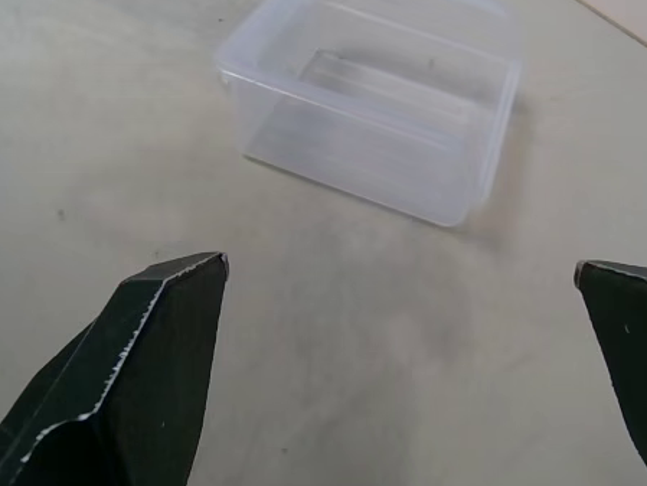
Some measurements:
- How far do you reckon the spot at pixel (464, 100) is from the box located at (372, 87)? A rough figure will do.
- Somewhere around 0.05 meters.
- From this vantage point, how far off is the box located at (372, 87)? A rough figure will do.
- It's roughly 0.28 meters from the lens.
- Checking: how far is the spot at pixel (160, 176) from the spot at pixel (209, 342)? A rough figure will do.
- I'd say 0.15 meters.
